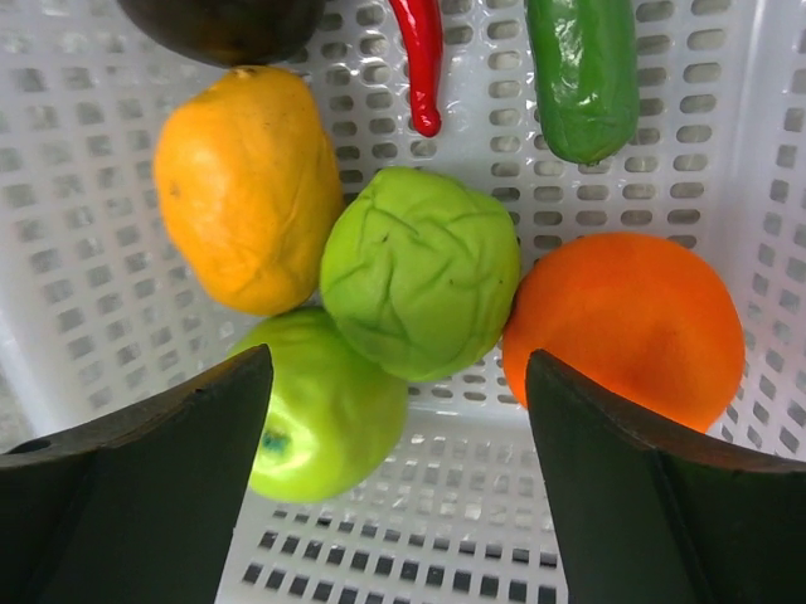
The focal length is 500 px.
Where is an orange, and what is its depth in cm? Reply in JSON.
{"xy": [624, 321], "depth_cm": 14.3}
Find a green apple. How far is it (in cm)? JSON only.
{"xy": [334, 409], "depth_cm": 17.3}
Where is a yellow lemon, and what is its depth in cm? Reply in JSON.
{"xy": [246, 189], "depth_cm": 15.2}
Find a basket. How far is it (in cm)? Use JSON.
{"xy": [479, 516], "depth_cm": 20.8}
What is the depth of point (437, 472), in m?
0.223
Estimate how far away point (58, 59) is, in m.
0.145
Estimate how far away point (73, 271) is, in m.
0.155
